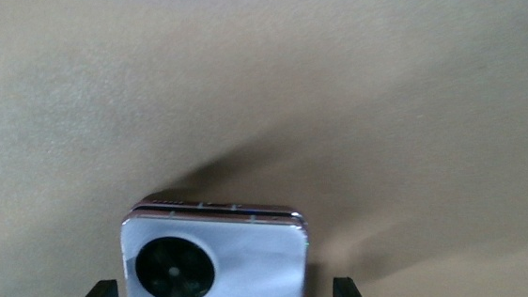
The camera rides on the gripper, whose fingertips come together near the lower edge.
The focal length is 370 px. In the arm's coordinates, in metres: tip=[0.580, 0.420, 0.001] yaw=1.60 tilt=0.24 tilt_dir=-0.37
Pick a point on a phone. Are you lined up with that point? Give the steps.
Phone: at (215, 271)
Spot straight below the gripper: (226, 285)
Error right in the picture: about -0.001 m
Error up in the picture: about 0.019 m
Picture right, in the arm's axes = (cos(yaw), sin(yaw)) = (cos(1.60), sin(1.60)) = (-0.029, 1.000)
Picture up, in the arm's axes = (-sin(yaw), cos(yaw)) = (-1.000, -0.029)
Move = error right * picture right + error up * picture up = -0.001 * (-0.029, 1.000) + 0.019 * (-1.000, -0.029) = (-0.019, -0.002) m
Target = tip + move = (0.580, 0.420) + (-0.019, -0.002) = (0.561, 0.418) m
Length of the move = sqrt((-0.019)^2 + (-0.002)^2) = 0.019 m
Lined up (within 0.02 m)? 0.019 < 0.02, so yes
